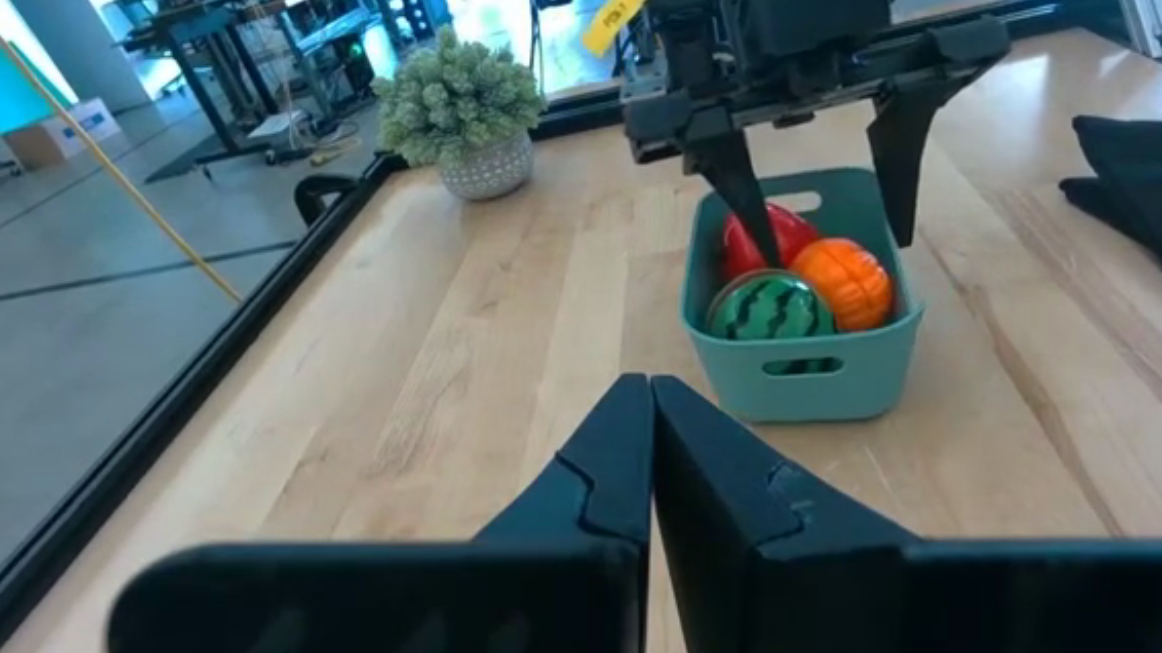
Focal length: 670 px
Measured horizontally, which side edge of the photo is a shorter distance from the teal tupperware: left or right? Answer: right
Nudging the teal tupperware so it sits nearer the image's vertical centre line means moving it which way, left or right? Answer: left
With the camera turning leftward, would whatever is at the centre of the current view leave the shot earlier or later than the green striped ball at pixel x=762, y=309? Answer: later
